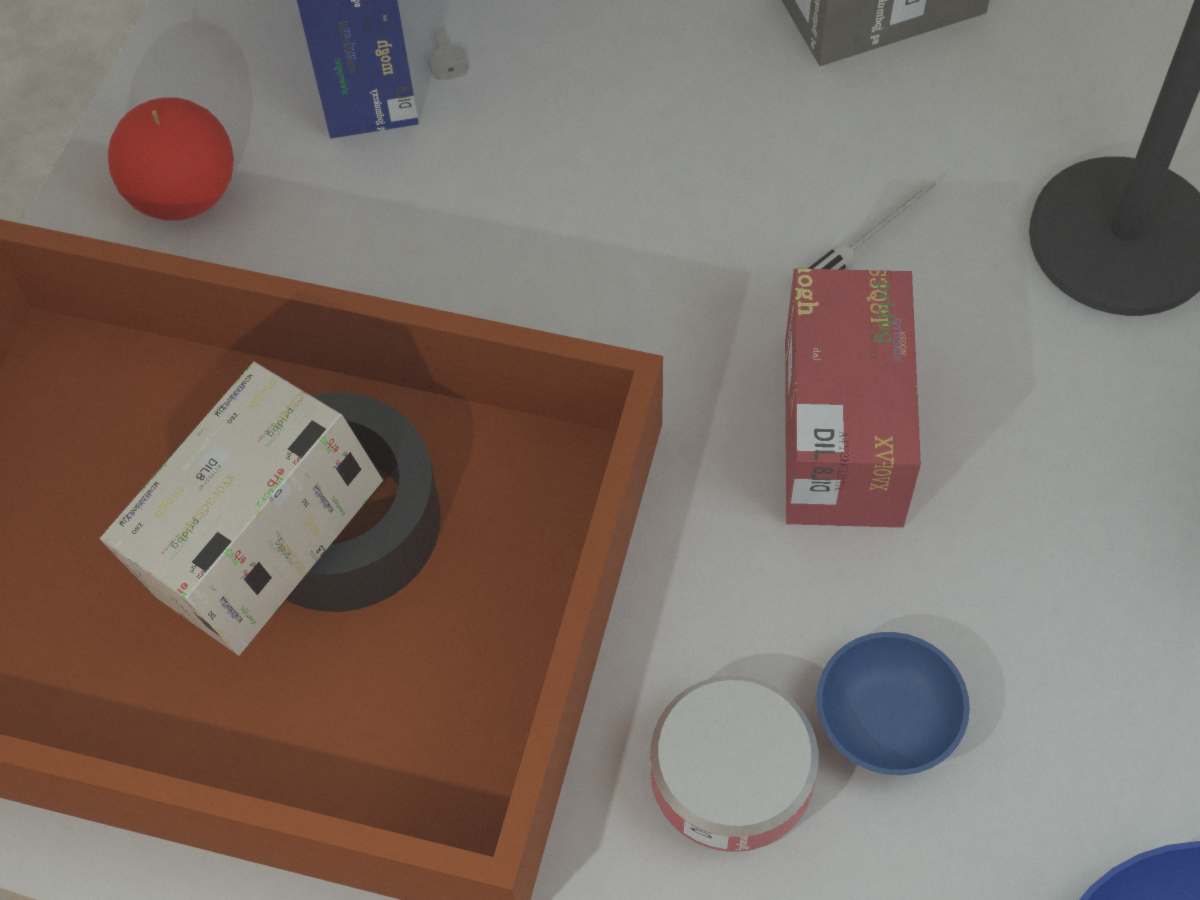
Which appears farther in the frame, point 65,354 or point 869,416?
point 65,354

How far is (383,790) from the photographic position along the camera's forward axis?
94.9cm

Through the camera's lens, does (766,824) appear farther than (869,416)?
No

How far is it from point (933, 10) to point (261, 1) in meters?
0.44

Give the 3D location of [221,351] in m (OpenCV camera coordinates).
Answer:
(-0.224, -0.058, 1.081)

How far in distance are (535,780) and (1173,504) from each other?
0.40 metres

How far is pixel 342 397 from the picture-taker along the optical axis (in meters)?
1.01

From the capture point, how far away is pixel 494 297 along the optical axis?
1.10 meters

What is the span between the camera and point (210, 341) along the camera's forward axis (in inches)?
42.48

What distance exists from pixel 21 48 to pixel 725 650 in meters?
1.45

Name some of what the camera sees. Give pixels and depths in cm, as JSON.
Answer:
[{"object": "can", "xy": [733, 763], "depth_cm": 91.8}, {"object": "bowl", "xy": [893, 703], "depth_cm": 96.4}]

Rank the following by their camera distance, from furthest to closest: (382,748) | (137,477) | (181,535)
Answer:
(137,477) > (382,748) > (181,535)

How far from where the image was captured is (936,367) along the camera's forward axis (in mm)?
1068

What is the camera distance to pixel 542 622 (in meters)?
0.99

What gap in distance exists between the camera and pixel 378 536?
96.6 centimetres

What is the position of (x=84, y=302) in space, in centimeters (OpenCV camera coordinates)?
(-30.4, -8.7, 107.7)

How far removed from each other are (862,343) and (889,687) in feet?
0.61

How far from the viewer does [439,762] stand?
95.5 cm
